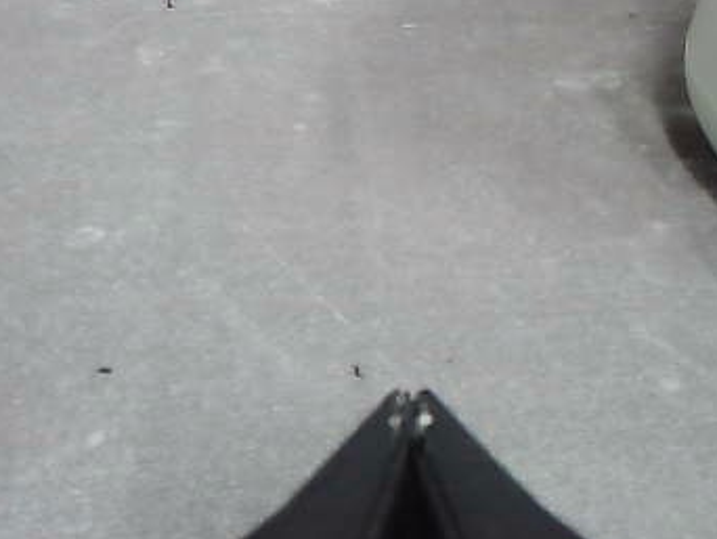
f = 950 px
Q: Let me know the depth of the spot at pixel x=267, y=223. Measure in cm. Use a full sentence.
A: The z-distance from the camera to the spot at pixel x=267, y=223 is 33.7 centimeters.
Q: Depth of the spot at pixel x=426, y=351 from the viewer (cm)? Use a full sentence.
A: The depth of the spot at pixel x=426, y=351 is 29.2 centimeters.
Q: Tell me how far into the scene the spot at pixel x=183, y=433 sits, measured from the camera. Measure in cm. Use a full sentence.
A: The spot at pixel x=183, y=433 has a depth from the camera of 26.6 centimeters.
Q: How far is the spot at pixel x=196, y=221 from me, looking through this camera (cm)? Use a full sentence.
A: Measured from the camera, the spot at pixel x=196, y=221 is 33.6 centimeters away.
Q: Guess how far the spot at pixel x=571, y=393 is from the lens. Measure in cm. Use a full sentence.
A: The photo places the spot at pixel x=571, y=393 at a depth of 28.1 centimeters.
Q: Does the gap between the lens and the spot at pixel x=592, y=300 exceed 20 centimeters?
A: yes
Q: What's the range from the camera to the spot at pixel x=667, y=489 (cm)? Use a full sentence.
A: The distance from the camera to the spot at pixel x=667, y=489 comes out to 25.6 centimeters.
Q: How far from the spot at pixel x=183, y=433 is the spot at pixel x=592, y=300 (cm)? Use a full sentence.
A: The actual distance between the spot at pixel x=592, y=300 and the spot at pixel x=183, y=433 is close to 13.8 centimeters.
